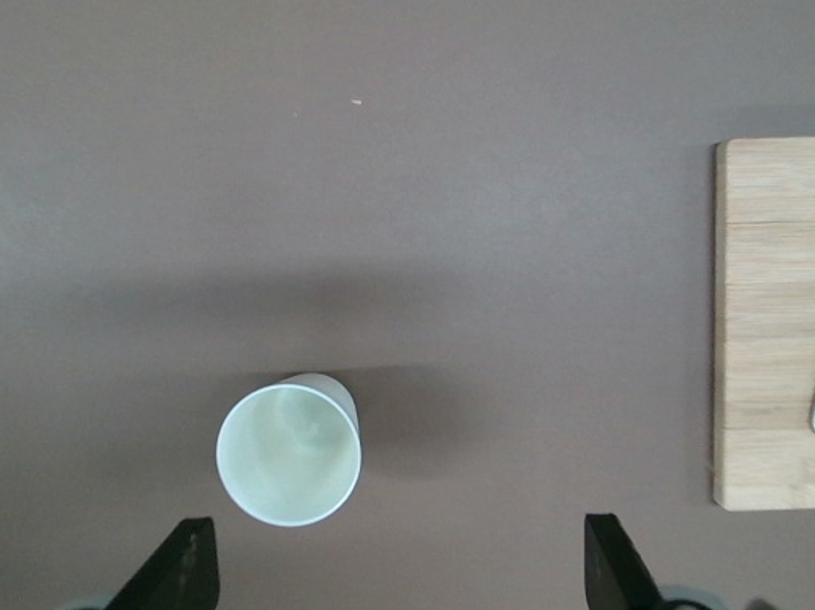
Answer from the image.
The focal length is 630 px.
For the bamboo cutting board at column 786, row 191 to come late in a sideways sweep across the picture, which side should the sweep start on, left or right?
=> Left.
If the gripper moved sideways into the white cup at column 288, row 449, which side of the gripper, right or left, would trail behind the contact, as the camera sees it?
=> Right.
